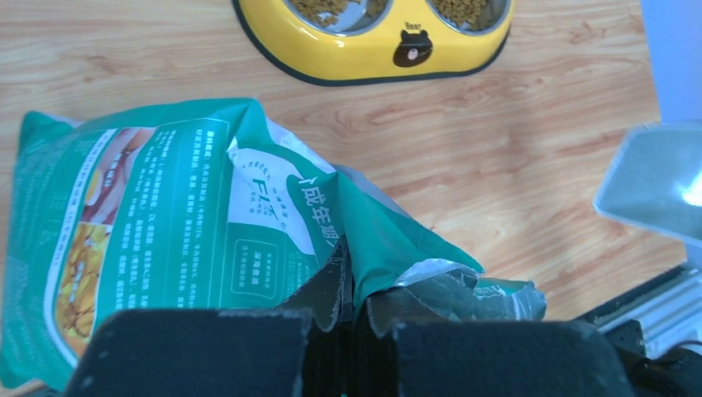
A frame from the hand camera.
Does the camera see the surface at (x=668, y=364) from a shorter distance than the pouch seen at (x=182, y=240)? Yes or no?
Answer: No.
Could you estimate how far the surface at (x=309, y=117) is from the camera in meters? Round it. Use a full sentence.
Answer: The surface at (x=309, y=117) lies at roughly 0.41m from the camera.
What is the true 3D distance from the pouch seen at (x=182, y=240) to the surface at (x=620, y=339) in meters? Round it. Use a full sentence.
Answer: The surface at (x=620, y=339) lies at a distance from the pouch seen at (x=182, y=240) of about 0.68m.
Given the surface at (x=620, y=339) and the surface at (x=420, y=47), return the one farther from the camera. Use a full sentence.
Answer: Out of the surface at (x=620, y=339) and the surface at (x=420, y=47), the one further from the camera is the surface at (x=620, y=339).
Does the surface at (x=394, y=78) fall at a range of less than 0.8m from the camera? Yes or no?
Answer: Yes.
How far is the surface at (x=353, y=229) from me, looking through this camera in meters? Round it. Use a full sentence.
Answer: The depth of the surface at (x=353, y=229) is 0.12m.
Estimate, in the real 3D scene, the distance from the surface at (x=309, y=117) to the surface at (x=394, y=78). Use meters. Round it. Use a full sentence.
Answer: The real-world distance between the surface at (x=309, y=117) and the surface at (x=394, y=78) is approximately 0.12m.
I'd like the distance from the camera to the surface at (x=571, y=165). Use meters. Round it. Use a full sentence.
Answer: The camera sees the surface at (x=571, y=165) at a depth of 0.55m.
